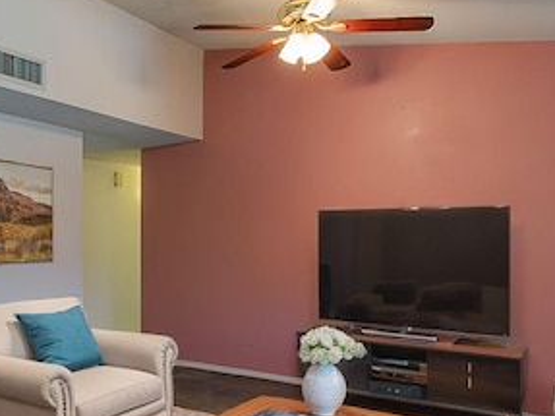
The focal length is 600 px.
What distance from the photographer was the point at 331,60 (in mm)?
3882

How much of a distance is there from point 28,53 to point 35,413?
2.34 metres

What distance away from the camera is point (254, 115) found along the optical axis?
5594 millimetres

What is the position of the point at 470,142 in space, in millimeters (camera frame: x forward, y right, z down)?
(4890, 1386, -468)

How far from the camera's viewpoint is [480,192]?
4841mm

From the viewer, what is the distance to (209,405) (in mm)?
4421

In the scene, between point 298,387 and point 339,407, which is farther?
point 298,387

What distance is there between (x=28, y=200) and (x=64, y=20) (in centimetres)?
143

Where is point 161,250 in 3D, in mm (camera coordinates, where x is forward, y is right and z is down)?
(5919, -1187, 431)

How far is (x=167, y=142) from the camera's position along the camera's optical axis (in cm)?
579

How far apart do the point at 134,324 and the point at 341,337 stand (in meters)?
4.88

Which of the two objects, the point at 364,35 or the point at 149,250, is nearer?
the point at 364,35

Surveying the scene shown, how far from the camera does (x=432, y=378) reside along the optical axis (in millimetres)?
4419

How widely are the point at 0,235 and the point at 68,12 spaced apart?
5.61ft

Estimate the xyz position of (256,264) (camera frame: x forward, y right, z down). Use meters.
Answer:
(5.49, -0.22, 0.52)

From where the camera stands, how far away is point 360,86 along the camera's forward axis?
5208 mm

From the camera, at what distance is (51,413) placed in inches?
103

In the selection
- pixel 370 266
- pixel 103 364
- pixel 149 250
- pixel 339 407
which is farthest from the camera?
pixel 149 250

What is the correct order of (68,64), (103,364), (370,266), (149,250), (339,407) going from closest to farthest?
(339,407)
(103,364)
(68,64)
(370,266)
(149,250)

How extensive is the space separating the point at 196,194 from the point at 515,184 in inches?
105

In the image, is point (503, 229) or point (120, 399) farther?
point (503, 229)

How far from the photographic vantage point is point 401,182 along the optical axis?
506 cm

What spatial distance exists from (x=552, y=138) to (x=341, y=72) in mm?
1624
